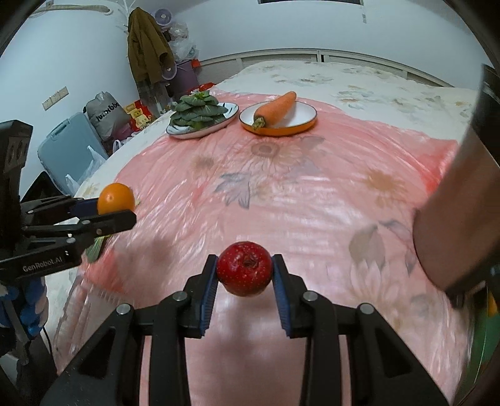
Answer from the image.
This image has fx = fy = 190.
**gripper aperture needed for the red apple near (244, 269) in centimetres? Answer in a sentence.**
A gripper closing on the red apple near (244, 269) needs an opening of about 3.1cm.

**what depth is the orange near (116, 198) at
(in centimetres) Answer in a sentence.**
The estimated depth of the orange near (116, 198) from the camera is 14.4cm.

